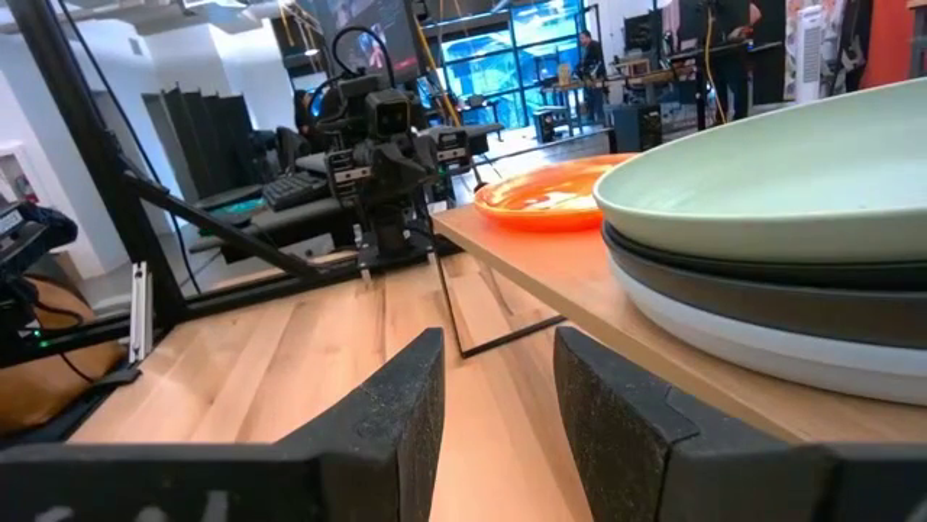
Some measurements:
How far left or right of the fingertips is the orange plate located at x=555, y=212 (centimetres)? 5 cm right, approximately.
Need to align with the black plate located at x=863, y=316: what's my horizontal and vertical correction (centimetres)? The move is 8 cm right and 1 cm up.
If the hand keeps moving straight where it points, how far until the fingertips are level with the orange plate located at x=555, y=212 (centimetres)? About 20 cm along the axis.
